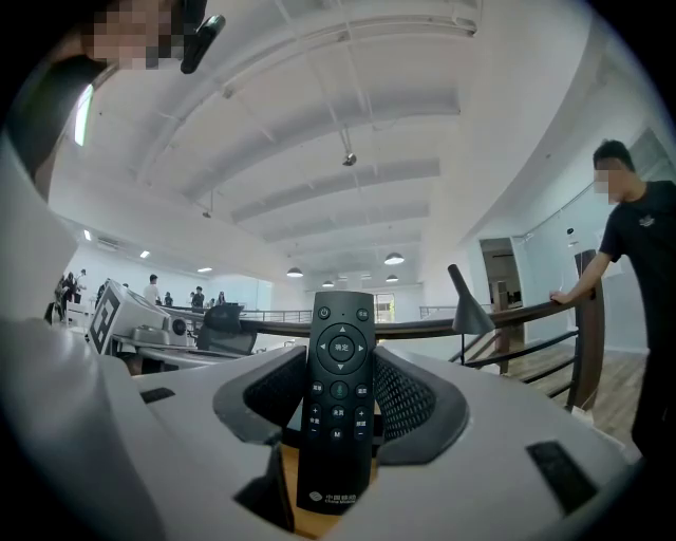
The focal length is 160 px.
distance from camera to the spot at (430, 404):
0.04 meters
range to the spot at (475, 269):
2.58 meters
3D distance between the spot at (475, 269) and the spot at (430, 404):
3.68 meters
